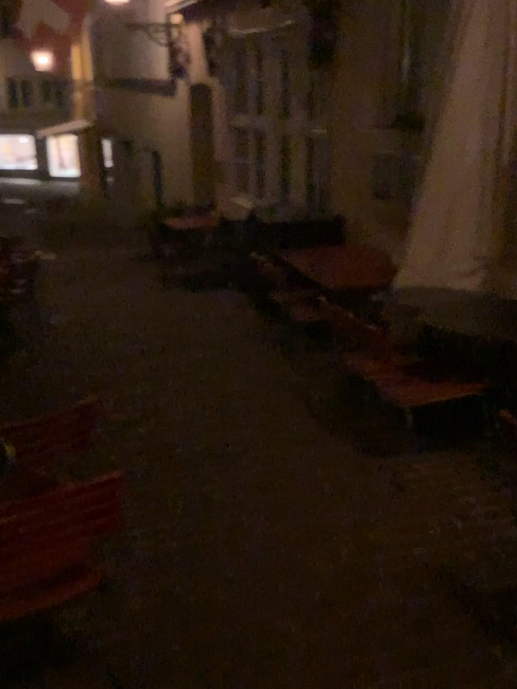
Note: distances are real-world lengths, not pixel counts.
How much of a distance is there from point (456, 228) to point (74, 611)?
2.99m

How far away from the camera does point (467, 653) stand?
7.47ft

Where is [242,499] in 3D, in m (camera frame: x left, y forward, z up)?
(0.07, 3.47, -0.71)

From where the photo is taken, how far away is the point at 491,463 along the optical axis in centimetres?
362

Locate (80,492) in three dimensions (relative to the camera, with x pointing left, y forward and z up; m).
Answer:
(0.45, 1.91, -0.37)

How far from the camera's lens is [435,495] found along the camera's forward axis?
11.1 ft

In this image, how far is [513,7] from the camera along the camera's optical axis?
13.6 feet

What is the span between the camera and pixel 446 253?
444 centimetres

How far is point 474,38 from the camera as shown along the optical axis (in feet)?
13.8

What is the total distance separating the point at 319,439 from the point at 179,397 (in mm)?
1174

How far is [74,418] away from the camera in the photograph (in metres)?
2.47

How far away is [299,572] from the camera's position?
282cm

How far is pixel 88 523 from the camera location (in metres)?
1.95

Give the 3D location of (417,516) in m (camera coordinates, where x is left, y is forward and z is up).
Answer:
(-0.68, 3.19, -0.73)

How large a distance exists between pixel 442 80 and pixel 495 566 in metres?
2.78

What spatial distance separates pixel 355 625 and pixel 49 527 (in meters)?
1.12

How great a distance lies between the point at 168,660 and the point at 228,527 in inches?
35.4
